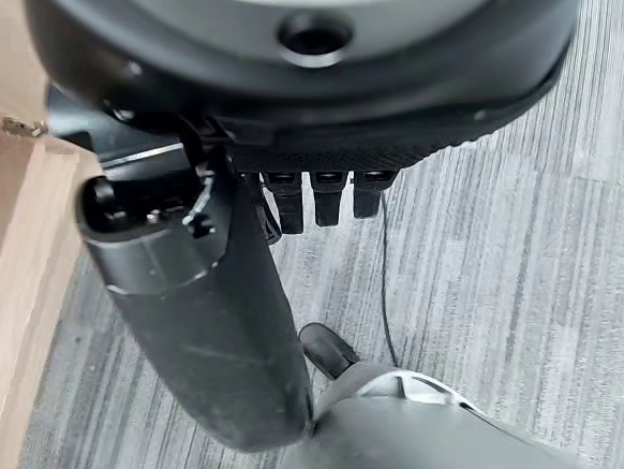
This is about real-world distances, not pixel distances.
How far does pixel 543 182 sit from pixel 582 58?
0.748 feet

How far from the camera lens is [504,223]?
545mm

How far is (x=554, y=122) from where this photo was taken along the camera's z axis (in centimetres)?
56.3

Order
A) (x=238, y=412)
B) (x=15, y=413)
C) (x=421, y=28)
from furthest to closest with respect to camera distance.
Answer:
(x=15, y=413), (x=238, y=412), (x=421, y=28)

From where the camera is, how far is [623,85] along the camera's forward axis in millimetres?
556

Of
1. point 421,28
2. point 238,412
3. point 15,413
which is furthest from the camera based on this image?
point 15,413

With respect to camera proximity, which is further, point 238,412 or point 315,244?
point 315,244

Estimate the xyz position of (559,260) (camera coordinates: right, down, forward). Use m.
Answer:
(0.388, 0.041, 0.525)

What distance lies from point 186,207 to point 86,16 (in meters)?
0.03

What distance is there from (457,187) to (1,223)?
743 millimetres

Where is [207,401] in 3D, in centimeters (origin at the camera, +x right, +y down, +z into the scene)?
(-2.4, 3.8, 7.2)

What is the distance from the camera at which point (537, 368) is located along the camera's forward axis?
498 mm

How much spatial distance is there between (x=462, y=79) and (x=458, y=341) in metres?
0.55

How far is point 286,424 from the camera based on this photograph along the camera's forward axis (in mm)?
82

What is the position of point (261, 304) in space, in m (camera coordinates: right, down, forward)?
(-0.011, 0.015, 0.069)

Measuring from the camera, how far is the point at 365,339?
1.728 feet

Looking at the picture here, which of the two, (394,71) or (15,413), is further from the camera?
(15,413)

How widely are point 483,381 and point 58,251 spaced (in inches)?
27.68

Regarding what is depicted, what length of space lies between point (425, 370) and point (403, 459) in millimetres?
456

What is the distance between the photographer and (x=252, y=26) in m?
0.04

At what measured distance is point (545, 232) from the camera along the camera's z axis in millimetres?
535

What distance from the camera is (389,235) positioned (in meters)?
0.56
